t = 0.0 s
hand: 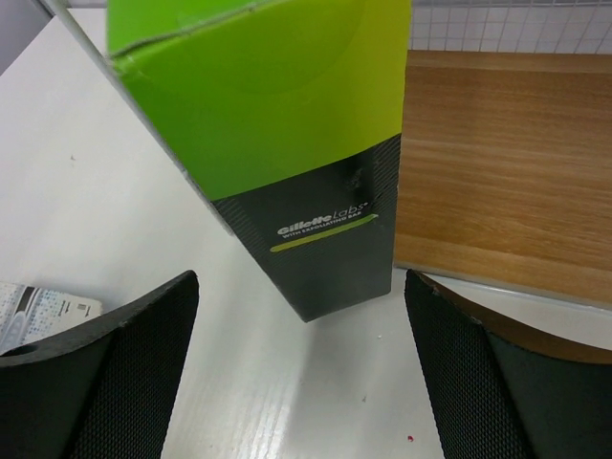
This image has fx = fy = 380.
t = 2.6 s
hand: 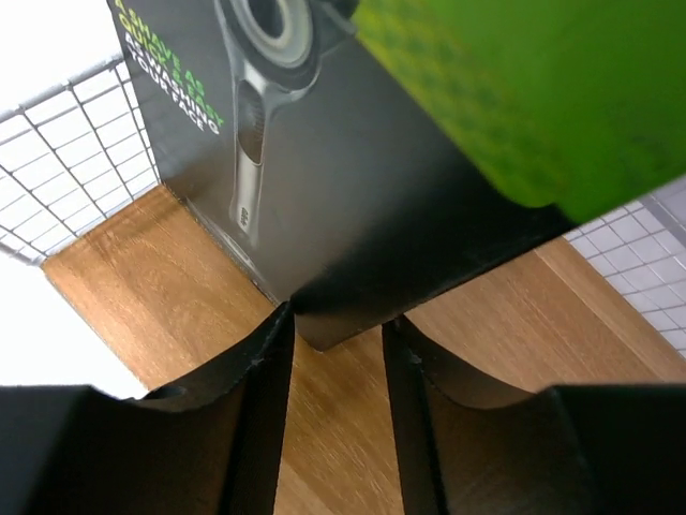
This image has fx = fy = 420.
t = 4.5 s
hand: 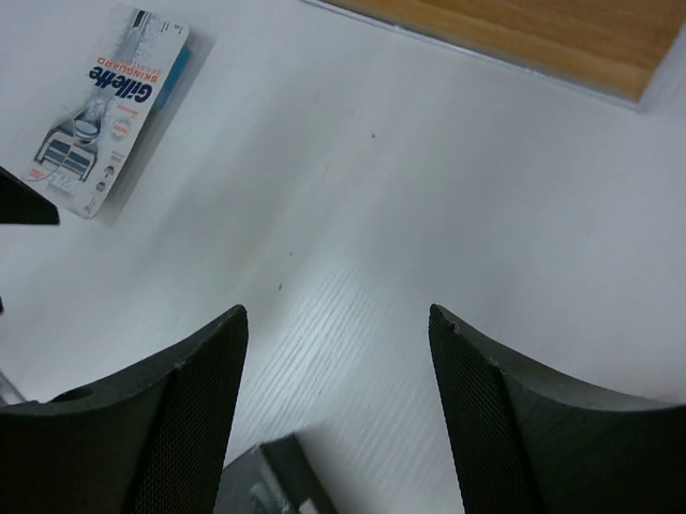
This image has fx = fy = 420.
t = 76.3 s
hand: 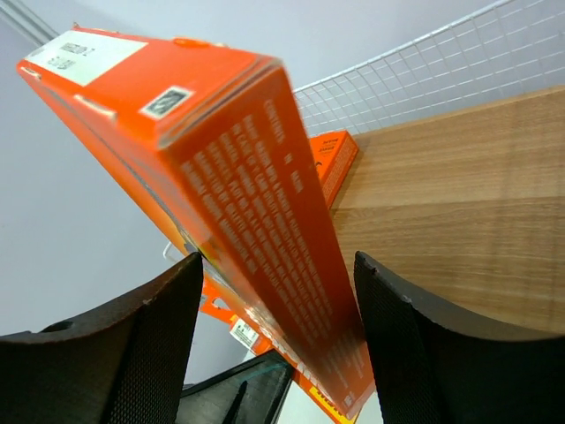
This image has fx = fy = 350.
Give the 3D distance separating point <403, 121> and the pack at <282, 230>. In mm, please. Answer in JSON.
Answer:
{"estimate_mm": 260}
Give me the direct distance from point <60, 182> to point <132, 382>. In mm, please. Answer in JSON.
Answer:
{"estimate_mm": 700}
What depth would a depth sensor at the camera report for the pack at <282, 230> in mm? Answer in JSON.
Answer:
{"estimate_mm": 86}
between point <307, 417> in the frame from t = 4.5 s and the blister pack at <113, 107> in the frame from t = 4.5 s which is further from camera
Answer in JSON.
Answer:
{"estimate": "blister pack at <113, 107> in the frame from t = 4.5 s"}
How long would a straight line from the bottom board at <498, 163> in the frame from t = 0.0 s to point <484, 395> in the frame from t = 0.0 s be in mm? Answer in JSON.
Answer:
{"estimate_mm": 196}
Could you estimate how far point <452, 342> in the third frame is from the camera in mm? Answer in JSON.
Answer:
{"estimate_mm": 118}
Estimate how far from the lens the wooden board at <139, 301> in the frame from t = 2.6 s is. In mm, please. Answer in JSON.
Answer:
{"estimate_mm": 161}
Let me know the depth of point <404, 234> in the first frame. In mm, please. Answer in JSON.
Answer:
{"estimate_mm": 232}
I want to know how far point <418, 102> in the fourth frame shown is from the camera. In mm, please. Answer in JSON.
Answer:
{"estimate_mm": 282}
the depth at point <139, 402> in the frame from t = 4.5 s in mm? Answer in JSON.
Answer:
{"estimate_mm": 71}
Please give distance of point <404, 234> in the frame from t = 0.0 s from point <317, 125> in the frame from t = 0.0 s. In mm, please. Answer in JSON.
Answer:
{"estimate_mm": 158}
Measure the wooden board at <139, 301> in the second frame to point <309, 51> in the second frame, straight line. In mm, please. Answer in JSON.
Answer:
{"estimate_mm": 133}
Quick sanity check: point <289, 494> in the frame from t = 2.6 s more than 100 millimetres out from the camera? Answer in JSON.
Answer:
{"estimate": true}
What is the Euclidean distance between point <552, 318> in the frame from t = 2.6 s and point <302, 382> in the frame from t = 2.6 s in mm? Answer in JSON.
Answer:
{"estimate_mm": 125}
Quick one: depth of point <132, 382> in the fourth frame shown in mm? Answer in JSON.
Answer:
{"estimate_mm": 78}
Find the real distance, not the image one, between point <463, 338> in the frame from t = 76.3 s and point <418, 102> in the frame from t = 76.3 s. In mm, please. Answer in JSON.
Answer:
{"estimate_mm": 261}
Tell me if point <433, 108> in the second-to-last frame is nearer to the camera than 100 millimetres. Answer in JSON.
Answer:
{"estimate": false}
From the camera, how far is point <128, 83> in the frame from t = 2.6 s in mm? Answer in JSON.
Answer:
{"estimate_mm": 122}
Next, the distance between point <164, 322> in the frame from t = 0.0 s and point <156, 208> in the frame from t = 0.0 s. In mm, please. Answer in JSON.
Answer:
{"estimate_mm": 207}
